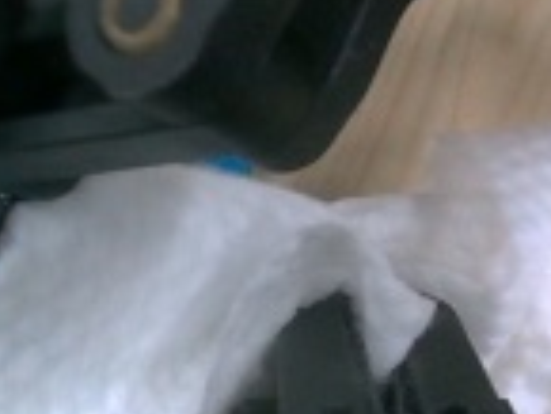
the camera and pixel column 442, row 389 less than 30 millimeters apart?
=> no
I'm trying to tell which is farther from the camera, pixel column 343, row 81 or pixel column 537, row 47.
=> pixel column 537, row 47
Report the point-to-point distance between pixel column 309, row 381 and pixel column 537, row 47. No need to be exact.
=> 123 millimeters
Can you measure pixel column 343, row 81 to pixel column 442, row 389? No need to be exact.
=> 26 millimeters
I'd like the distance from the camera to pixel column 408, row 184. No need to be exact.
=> 147 millimeters
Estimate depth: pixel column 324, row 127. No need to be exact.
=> 58 millimeters
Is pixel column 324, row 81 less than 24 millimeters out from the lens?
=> no
